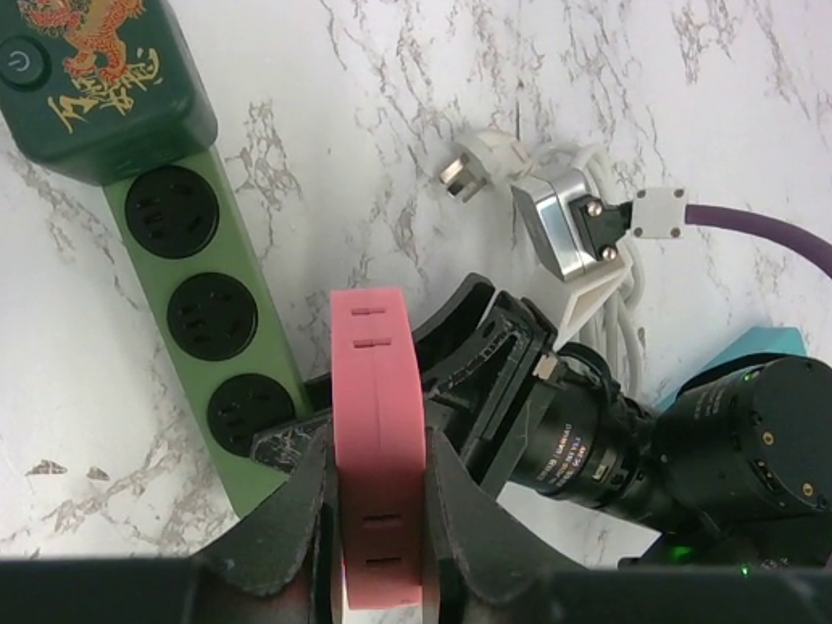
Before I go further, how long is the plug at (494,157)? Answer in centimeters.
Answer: 4.9 cm
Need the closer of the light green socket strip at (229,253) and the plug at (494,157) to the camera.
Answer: the light green socket strip
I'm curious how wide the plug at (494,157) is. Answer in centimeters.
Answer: 2.7 cm
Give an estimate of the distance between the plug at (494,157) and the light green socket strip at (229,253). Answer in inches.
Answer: 5.9 in
